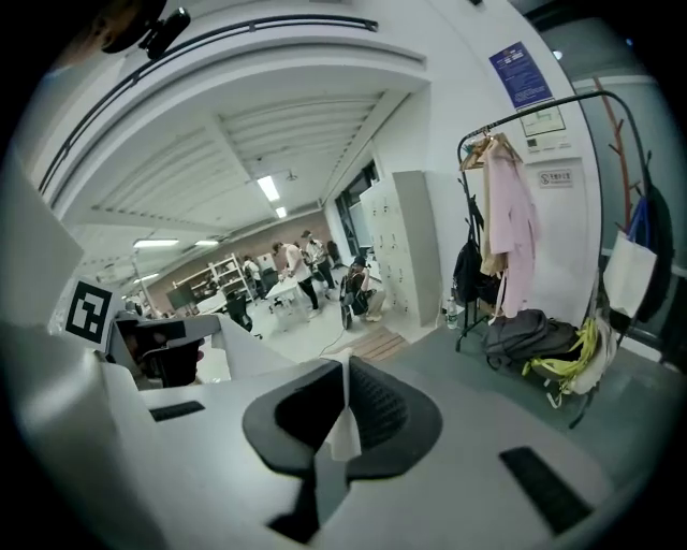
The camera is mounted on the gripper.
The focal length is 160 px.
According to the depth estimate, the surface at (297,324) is 4.25 m from the camera.
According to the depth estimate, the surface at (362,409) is 0.08 m from the camera.
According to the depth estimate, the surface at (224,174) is 2.82 m from the camera.
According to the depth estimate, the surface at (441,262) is 2.58 m from the camera.
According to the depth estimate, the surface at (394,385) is 0.07 m from the camera.
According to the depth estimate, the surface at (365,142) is 3.11 m from the camera.
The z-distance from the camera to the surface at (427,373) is 1.58 m.
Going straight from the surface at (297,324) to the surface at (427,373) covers 3.48 m.
